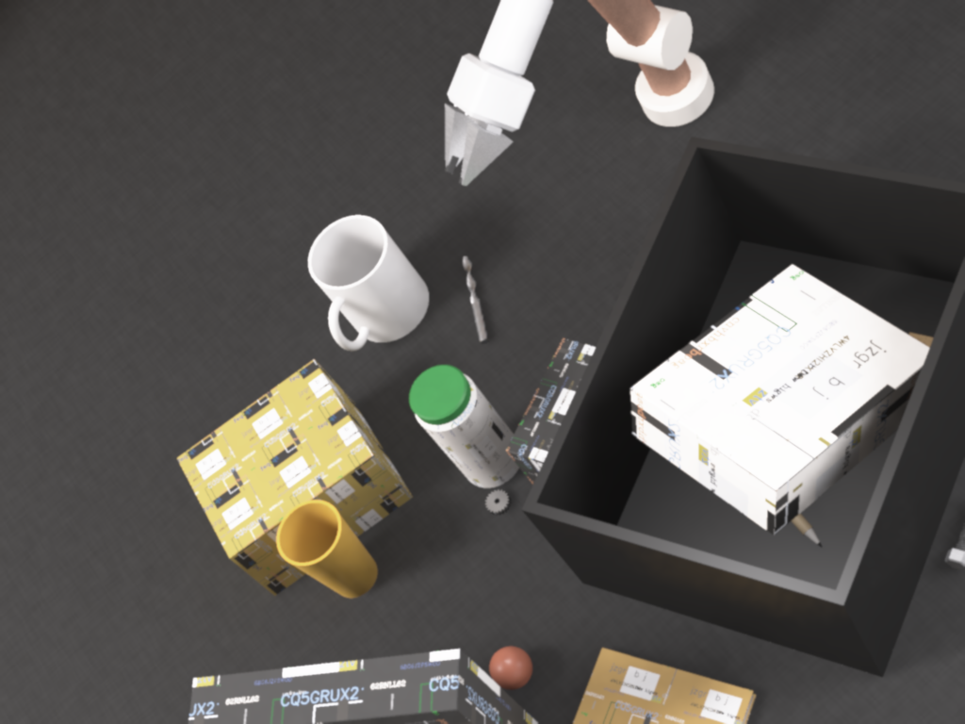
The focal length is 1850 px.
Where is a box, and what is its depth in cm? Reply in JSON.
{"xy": [779, 397], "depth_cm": 159.1}
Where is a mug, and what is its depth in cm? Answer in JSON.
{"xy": [374, 297], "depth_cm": 190.6}
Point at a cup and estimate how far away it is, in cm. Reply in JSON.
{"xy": [316, 537], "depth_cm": 181.8}
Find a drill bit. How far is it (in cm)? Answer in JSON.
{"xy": [475, 303], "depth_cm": 194.5}
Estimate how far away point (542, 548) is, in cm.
178.6
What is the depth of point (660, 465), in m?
1.779
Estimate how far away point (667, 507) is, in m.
1.754
